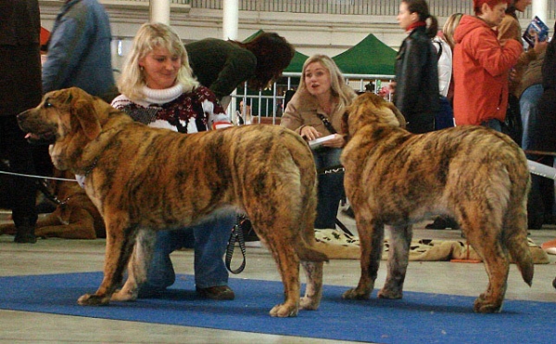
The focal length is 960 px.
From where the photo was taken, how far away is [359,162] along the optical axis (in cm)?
467

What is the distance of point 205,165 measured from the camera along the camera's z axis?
159 inches

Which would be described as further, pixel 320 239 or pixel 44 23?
pixel 44 23

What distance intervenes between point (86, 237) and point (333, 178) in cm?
224

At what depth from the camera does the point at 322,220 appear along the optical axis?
707 cm

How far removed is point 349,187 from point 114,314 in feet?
4.54

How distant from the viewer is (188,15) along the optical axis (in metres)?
24.8

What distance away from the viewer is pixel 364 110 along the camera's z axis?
480 centimetres

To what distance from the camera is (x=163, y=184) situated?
13.5 feet

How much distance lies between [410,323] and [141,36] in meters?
1.97

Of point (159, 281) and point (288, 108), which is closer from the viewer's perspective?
point (159, 281)

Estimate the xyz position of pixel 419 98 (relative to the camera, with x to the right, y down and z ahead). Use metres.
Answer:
(0.93, -0.48, 6.30)

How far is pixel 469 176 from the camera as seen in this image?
4.11m

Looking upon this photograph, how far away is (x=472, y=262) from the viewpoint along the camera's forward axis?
21.5 ft

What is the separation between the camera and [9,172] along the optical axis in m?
7.14

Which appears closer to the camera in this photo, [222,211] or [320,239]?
[222,211]

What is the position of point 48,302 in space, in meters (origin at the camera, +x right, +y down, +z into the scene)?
(-1.00, 0.57, 4.18)

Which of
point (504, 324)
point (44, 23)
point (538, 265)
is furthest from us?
point (44, 23)

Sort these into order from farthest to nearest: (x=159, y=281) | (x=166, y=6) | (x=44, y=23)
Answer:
(x=44, y=23) → (x=166, y=6) → (x=159, y=281)

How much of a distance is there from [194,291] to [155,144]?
0.95 metres

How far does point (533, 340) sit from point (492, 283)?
0.75 m

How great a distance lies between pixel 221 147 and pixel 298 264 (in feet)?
1.90

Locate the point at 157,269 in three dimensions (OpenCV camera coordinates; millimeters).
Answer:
(-587, 473, 4664)
